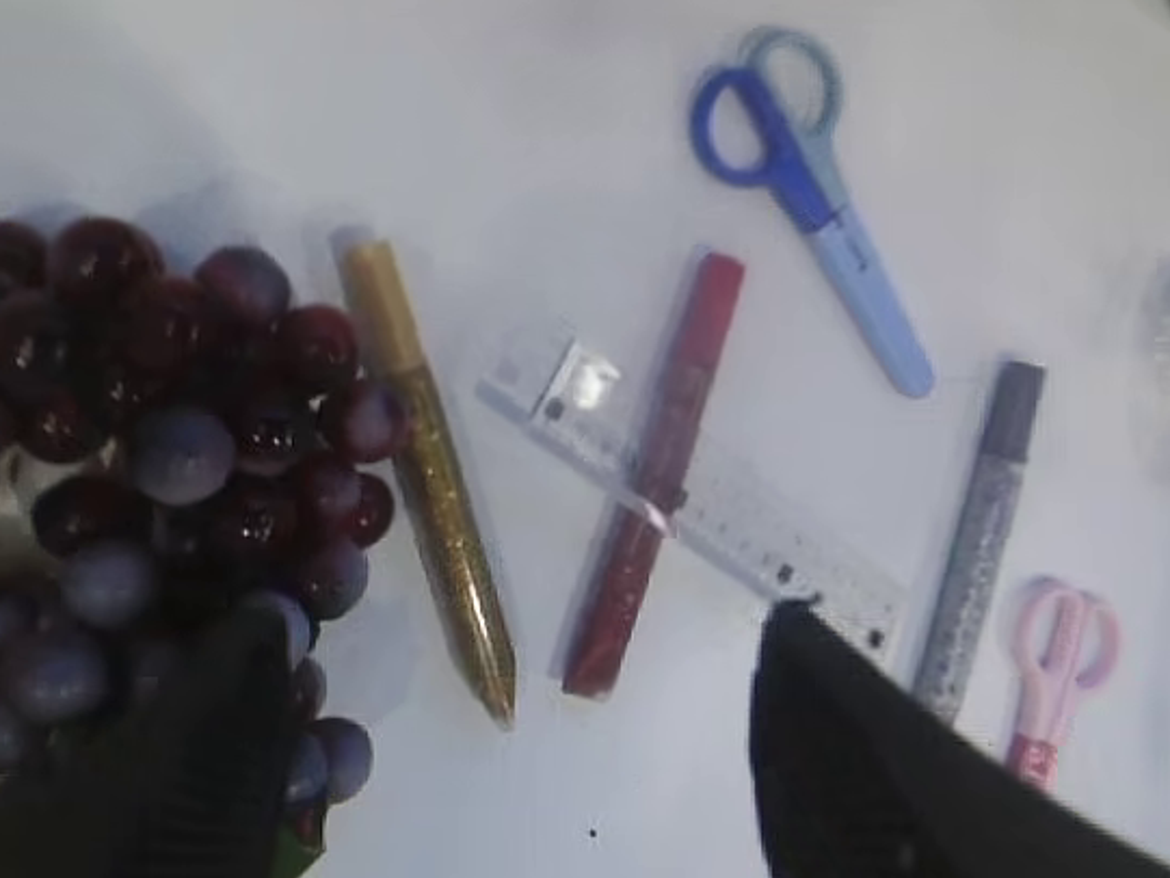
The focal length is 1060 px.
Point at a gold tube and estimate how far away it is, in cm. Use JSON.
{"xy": [429, 468], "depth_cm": 26.2}
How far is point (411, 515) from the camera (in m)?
0.272
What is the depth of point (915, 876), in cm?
7.8
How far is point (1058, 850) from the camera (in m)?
0.073
